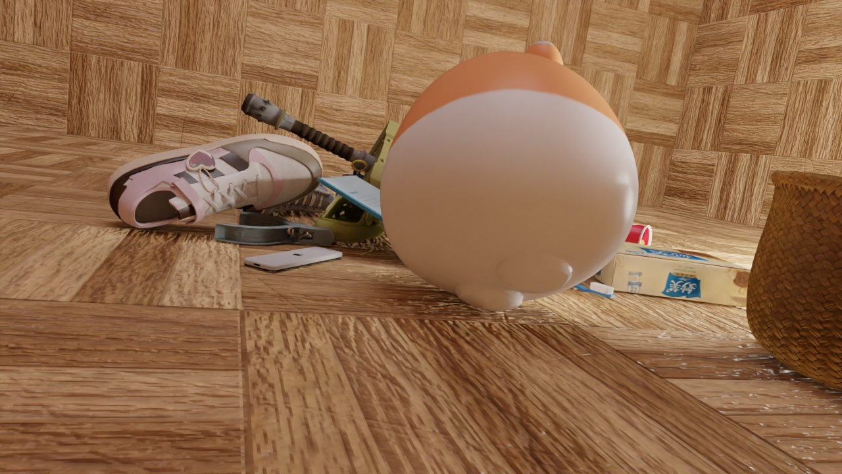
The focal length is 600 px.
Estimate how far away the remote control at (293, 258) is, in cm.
73.5
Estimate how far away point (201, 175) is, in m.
0.77
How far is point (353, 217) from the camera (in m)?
0.92
